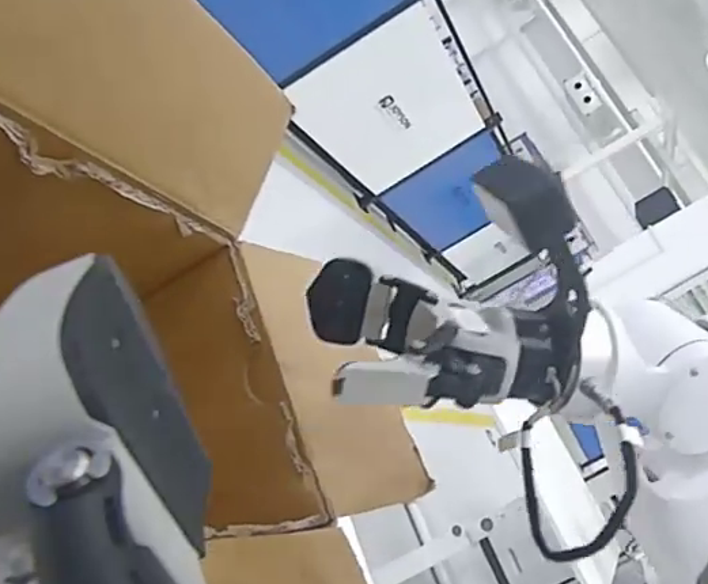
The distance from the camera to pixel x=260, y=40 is 301.4 centimeters.
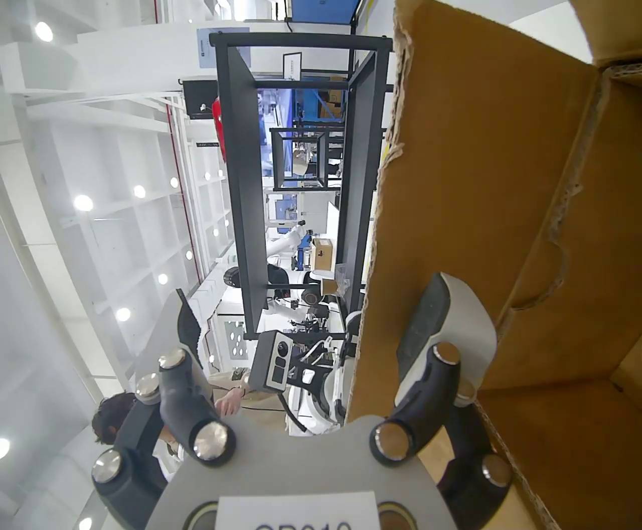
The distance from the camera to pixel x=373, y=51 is 49.2 centimeters.
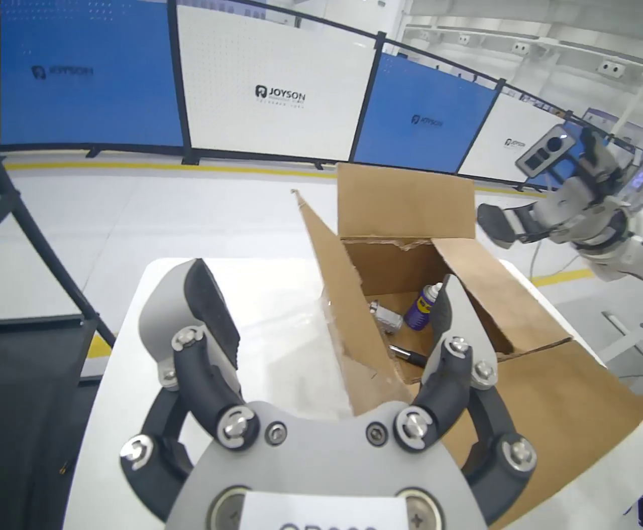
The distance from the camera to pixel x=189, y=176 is 184.6 centimeters.
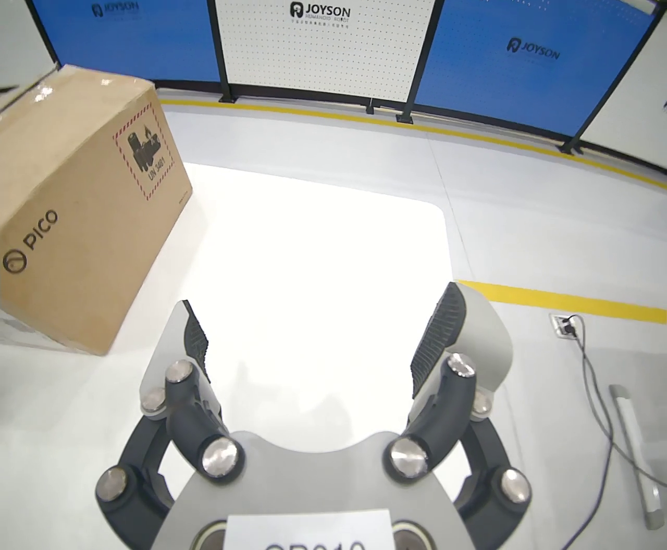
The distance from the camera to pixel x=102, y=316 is 25.7 centimeters.
